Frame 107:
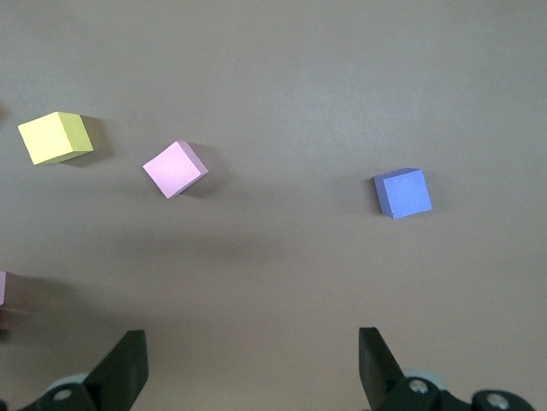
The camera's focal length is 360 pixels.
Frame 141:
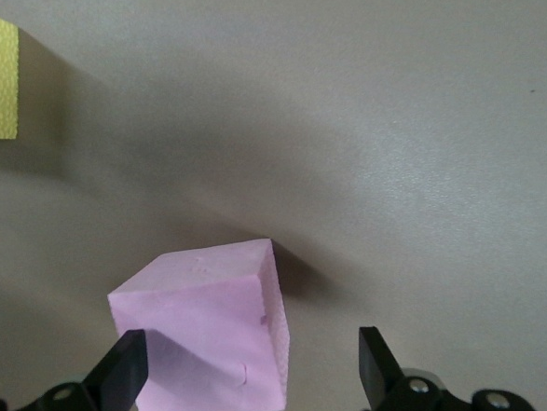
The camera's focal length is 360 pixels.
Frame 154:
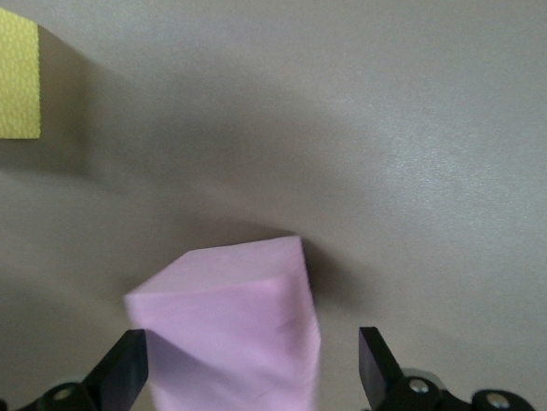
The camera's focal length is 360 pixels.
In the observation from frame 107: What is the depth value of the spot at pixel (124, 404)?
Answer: Roughly 0.126 metres.
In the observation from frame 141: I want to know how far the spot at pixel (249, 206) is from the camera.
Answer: It's about 0.194 metres away.
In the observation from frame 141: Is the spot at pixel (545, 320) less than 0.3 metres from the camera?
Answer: Yes.
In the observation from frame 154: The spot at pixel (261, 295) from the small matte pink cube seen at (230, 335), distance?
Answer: roughly 0.019 metres
